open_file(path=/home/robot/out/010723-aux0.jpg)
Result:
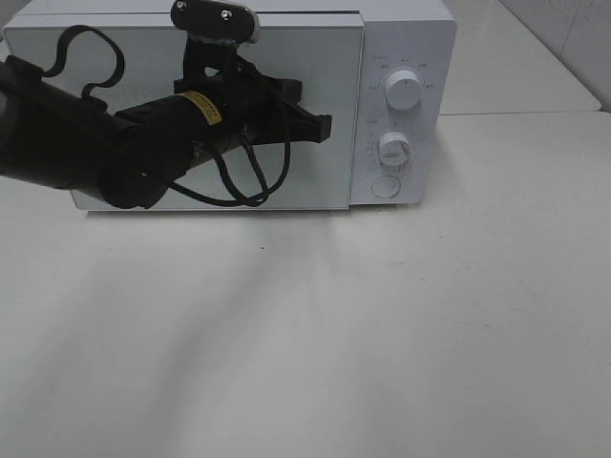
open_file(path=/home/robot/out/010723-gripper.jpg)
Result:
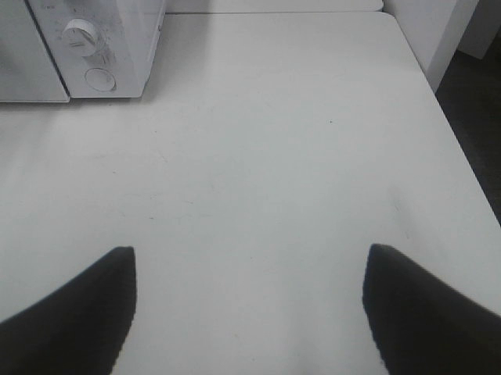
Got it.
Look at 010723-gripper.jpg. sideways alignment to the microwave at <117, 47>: left 15 centimetres
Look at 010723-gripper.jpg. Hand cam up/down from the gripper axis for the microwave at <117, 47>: up
